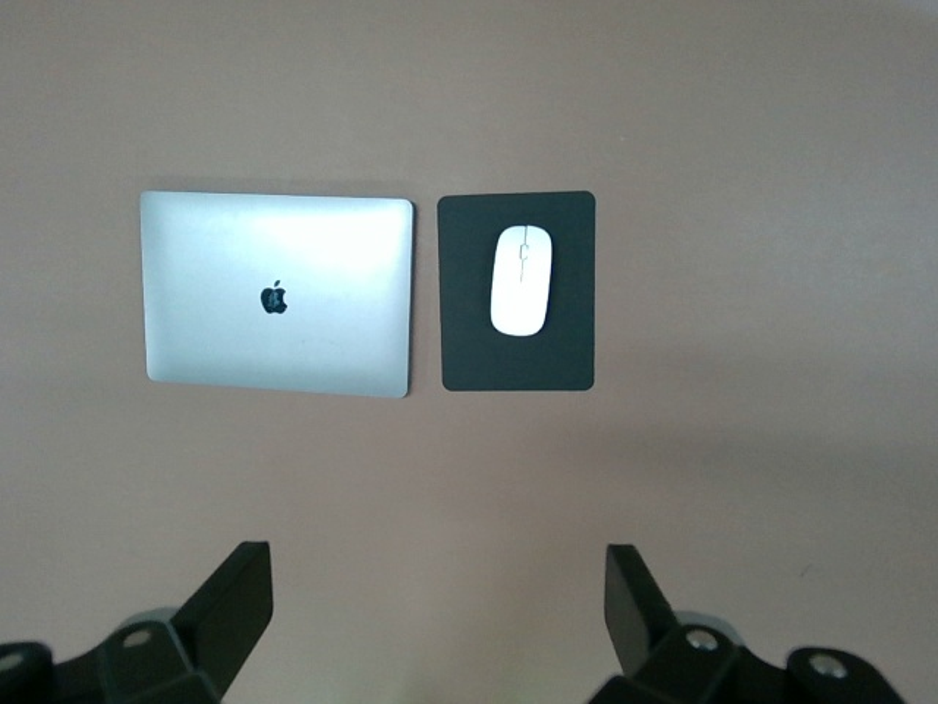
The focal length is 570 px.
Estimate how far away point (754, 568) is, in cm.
62.7
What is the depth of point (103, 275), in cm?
64.0
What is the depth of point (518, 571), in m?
0.650
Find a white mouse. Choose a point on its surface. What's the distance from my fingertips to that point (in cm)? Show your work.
Where the fingertips would meet: at (437, 573), depth ≈ 16.4 cm
White mouse: at (525, 250), depth ≈ 58.2 cm
Ahead = object depth − fingertip depth = 58.2 − 16.4 = 41.8 cm
Right of the fingertips ≈ 6.3 cm
Down from the fingertips ≈ -17.3 cm
Straight-line distance = √(ahead² + right² + down²) = √(41.8² + 6.3² + (-17.3)²) = 45.7 cm
